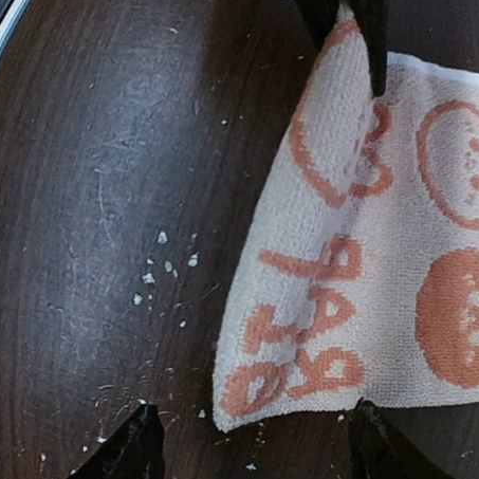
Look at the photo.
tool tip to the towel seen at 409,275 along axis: 4 centimeters
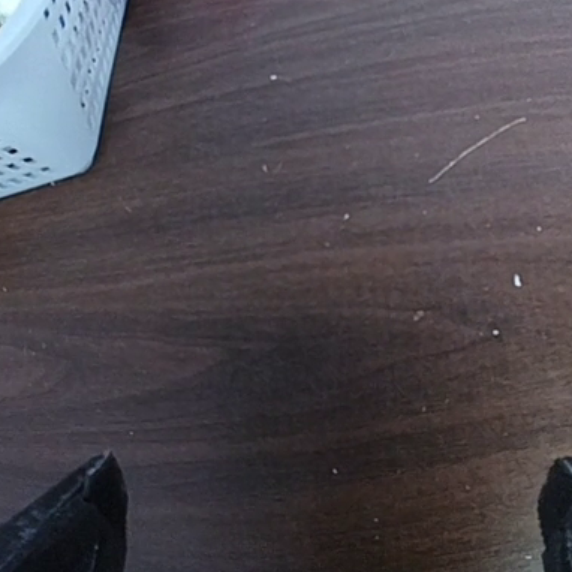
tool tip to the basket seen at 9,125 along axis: 12 centimeters
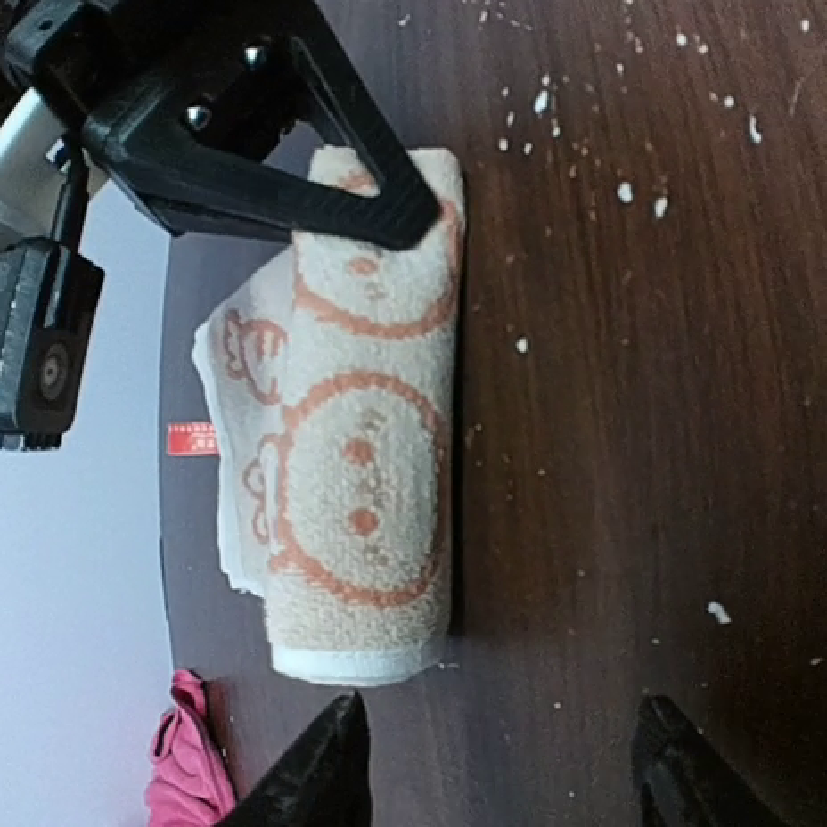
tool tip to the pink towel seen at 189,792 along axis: 15 centimeters
